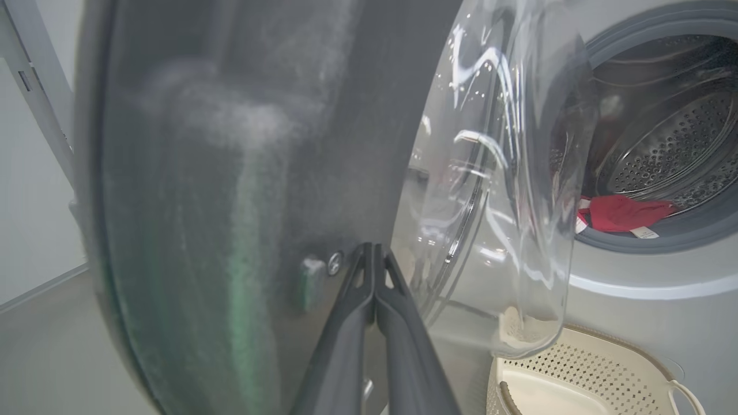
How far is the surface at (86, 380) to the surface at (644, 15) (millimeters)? Looks like 830 mm.
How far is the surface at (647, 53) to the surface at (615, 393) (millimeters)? Looks like 471 mm.
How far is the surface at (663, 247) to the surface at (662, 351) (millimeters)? Looks like 152 mm.
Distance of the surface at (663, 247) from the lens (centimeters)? 34 cm, roughly.
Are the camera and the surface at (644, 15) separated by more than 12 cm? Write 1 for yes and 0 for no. 1
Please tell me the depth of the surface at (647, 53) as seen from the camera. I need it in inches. Roughly 11 in.
